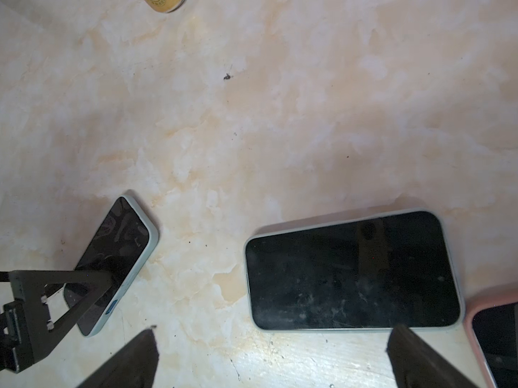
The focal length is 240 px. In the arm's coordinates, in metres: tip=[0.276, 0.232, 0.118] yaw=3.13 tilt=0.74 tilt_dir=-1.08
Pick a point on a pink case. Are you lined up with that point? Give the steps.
Pink case: at (481, 303)
Spot straight below the gripper: (320, 294)
Gap right in the image ≈ 0.098 m
Gap up in the image ≈ 0.001 m
Image right, in the arm's axes = (cos(yaw), sin(yaw)) = (cos(3.13), sin(3.13)) = (-1.000, 0.012)
Image up, in the arm's axes = (-sin(yaw), cos(yaw)) = (-0.012, -1.000)
Move = gap right × image right + gap up × image up = 0.098 × (-1.000, 0.012) + 0.001 × (-0.012, -1.000) = (-0.098, 0.000) m
Target = tip + move = (0.276, 0.232) + (-0.098, 0.000) = (0.178, 0.232) m
Length of the move = √((-0.098)² + 0.000²) = 0.098 m
Lined up (within 0.02 m)? 0.098 ≥ 0.02, so no
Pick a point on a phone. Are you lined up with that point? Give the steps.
Phone: at (364, 273)
Spot straight below the gripper: (320, 294)
Gap right in the image ≈ 0.032 m
Gap up in the image ≈ 0.015 m
Image right, in the arm's axes = (cos(yaw), sin(yaw)) = (cos(3.13), sin(3.13)) = (-1.000, 0.012)
Image up, in the arm's axes = (-sin(yaw), cos(yaw)) = (-0.012, -1.000)
Move = gap right × image right + gap up × image up = 0.032 × (-1.000, 0.012) + 0.015 × (-0.012, -1.000) = (-0.032, -0.015) m
Target = tip + move = (0.276, 0.232) + (-0.032, -0.015) = (0.244, 0.217) m
Length of the move = √((-0.032)² + (-0.015)²) = 0.035 m
Lined up (within 0.02 m)? 0.035 ≥ 0.02, so no
